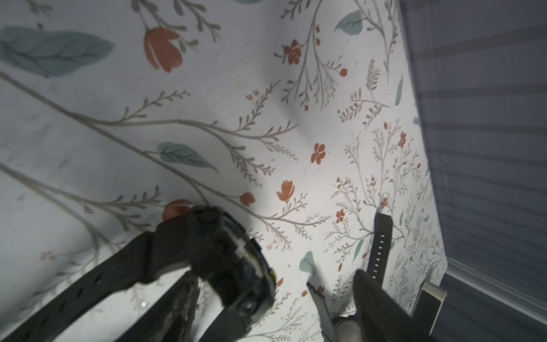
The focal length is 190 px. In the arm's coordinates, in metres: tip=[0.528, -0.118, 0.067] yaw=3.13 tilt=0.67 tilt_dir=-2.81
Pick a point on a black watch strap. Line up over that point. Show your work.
Black watch strap: at (382, 220)
Where the gripper would land: (235, 237)
Error right in the picture ≈ 0.181 m
Error up in the picture ≈ -0.039 m (as if seen from straight overhead; perspective puts the point's pixel above the landing spot)
Picture right, in the arm's axes = (cos(yaw), sin(yaw)) = (cos(3.13), sin(3.13)) = (-1.000, 0.012)
Picture up, in the arm's axes = (-sin(yaw), cos(yaw)) = (-0.012, -1.000)
Move = error right × picture right + error up × picture up = 0.181 × (-1.000, 0.012) + (-0.039) × (-0.012, -1.000) = (-0.181, 0.041) m
New position = tip + move = (0.528, -0.118) + (-0.181, 0.041) = (0.347, -0.077) m
Length of the move = √((-0.181)² + 0.041²) = 0.186 m
Already lined up (within 0.02 m)? 0.186 ≥ 0.02, so no
